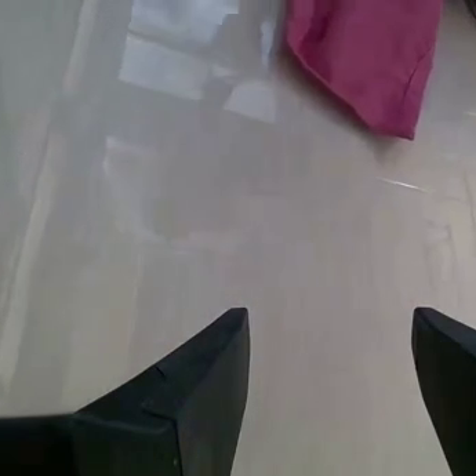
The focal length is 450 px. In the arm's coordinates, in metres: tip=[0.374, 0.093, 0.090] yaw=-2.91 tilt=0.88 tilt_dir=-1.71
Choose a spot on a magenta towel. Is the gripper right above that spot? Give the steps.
Magenta towel: pixel (360, 42)
Where the gripper would land: (224, 382)
Gap right in the picture ≈ 0.071 m
Gap up in the picture ≈ 0.217 m
Picture right, in the arm's axes = (cos(yaw), sin(yaw)) = (cos(-2.91), sin(-2.91)) = (-0.973, -0.230)
Picture up, in the arm's axes = (-sin(yaw), cos(yaw)) = (0.230, -0.973)
Move = gap right × picture right + gap up × picture up = 0.071 × (-0.973, -0.230) + 0.217 × (0.230, -0.973) = (-0.019, -0.227) m
New position = tip + move = (0.374, 0.093) + (-0.019, -0.227) = (0.355, -0.134) m
Distance to move = √((-0.019)² + (-0.227)²) = 0.228 m
Lined up (within 0.02 m)? 0.228 ≥ 0.02, so no
